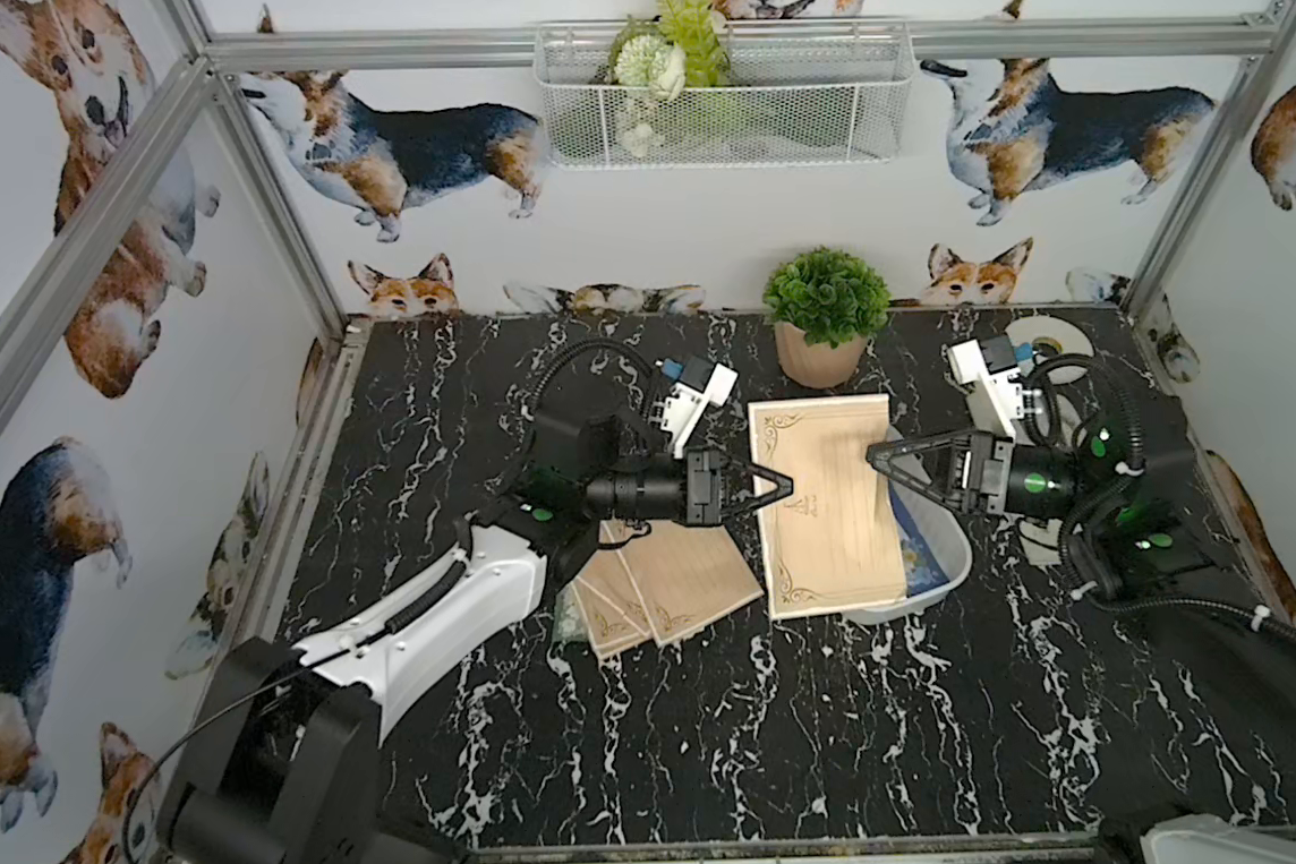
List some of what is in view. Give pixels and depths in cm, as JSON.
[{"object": "artificial fern and flower", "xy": [653, 63], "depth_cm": 83.7}]
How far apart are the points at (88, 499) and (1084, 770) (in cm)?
97.0
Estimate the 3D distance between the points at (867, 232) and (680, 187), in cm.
26.9
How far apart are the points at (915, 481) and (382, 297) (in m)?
0.898
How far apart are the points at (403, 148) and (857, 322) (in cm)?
60.3
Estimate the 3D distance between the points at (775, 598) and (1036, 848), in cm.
36.8
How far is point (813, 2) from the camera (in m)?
0.932
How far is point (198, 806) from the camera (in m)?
0.444
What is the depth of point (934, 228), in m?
1.164
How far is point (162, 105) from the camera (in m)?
0.865
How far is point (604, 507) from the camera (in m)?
0.689
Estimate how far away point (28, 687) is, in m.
0.686
